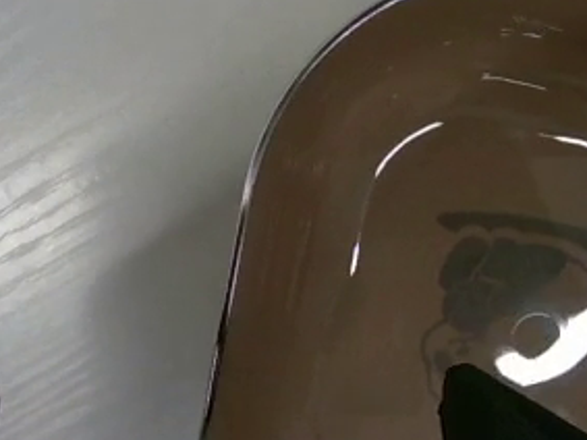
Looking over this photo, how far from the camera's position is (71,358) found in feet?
0.607

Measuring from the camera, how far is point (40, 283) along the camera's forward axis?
0.183m

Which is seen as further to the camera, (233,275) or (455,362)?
(455,362)

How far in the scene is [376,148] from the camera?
17.3cm

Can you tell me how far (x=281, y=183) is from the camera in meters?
0.166

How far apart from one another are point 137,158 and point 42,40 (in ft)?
0.107

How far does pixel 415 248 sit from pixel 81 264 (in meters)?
0.075

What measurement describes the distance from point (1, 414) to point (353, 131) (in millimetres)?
104

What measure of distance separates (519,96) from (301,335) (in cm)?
6.7

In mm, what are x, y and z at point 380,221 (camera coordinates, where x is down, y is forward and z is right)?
(0, 179, 19)

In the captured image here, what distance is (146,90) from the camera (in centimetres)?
17.8

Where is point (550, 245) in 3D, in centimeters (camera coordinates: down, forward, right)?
(0.6, 18.2, 5.6)

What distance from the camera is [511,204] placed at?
7.09 inches

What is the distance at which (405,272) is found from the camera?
181 mm

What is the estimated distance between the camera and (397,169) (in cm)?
17.7

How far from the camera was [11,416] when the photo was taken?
0.610 feet

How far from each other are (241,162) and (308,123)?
0.025 m

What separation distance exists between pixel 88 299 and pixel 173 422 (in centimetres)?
3.5

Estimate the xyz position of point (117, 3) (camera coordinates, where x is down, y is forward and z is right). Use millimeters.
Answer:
(-46, 176, -38)
